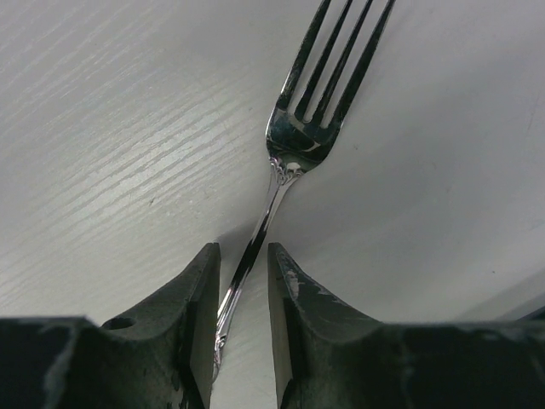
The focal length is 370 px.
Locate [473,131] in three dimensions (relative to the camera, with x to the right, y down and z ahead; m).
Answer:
(0.075, -0.027, 0.143)

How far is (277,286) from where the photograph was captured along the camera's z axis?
0.340ft

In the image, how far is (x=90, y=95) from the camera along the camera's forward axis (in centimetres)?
14.0

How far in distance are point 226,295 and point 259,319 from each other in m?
0.017

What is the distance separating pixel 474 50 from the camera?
5.46 inches

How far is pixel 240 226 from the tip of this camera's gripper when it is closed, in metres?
0.010

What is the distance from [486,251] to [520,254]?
1.3 centimetres

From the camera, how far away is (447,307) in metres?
0.154

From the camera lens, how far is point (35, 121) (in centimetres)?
14.2

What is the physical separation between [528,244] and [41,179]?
19.8cm

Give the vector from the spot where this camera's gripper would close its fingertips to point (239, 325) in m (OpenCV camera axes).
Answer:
(-0.002, 0.033, 0.007)

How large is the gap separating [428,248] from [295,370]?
10.2 cm

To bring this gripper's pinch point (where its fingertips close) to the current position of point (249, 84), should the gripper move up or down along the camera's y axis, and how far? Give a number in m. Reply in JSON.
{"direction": "up", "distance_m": 0.065}

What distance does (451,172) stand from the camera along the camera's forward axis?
14.6 cm

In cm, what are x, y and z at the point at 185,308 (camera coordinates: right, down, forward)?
(-2.0, 2.3, 8.2)

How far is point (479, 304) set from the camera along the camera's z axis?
6.07 inches

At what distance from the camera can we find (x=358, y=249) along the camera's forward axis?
5.92 inches

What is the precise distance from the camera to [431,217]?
0.149 meters

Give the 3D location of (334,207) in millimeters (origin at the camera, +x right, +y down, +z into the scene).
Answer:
(24, 1, 148)

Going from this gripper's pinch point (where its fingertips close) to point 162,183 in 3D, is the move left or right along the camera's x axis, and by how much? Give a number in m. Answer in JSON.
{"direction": "left", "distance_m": 0.032}

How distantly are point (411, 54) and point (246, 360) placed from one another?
0.139m
